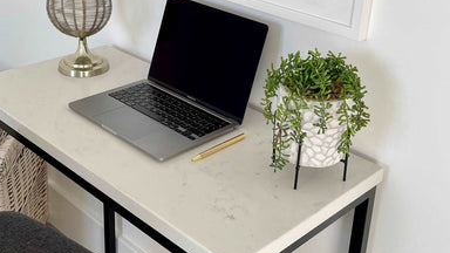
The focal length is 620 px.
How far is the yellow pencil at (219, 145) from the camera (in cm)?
120.9
